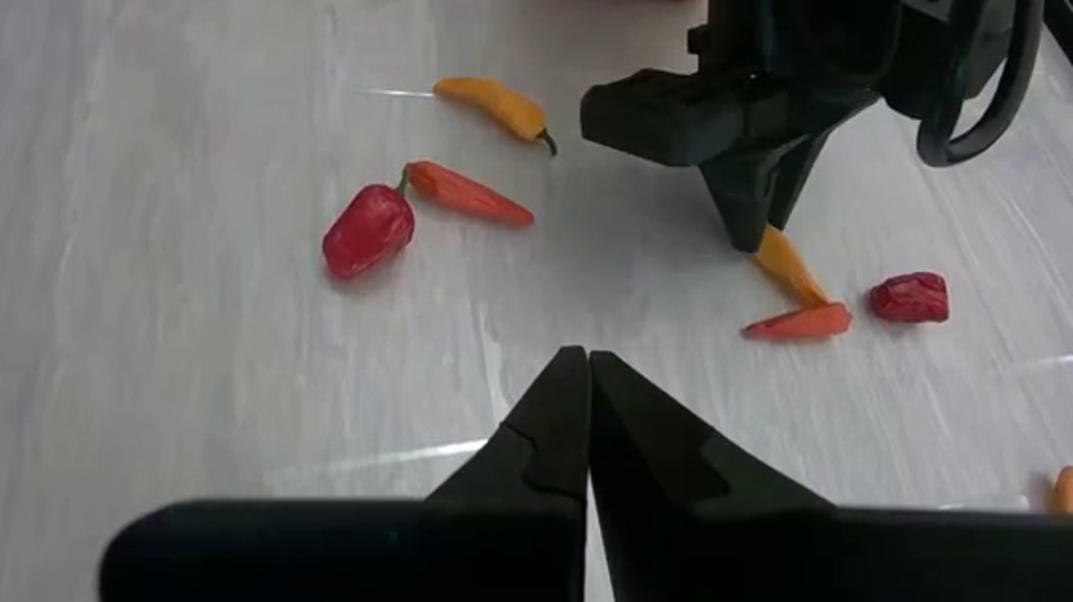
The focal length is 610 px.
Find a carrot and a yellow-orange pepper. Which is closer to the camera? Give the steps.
Carrot: at (443, 186), depth: about 25.7 cm
Yellow-orange pepper: at (514, 111), depth: about 28.6 cm
Compare the depths: 25.7 < 28.6
Answer: carrot
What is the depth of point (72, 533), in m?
0.181
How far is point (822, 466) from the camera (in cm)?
26.6
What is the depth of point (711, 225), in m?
0.306
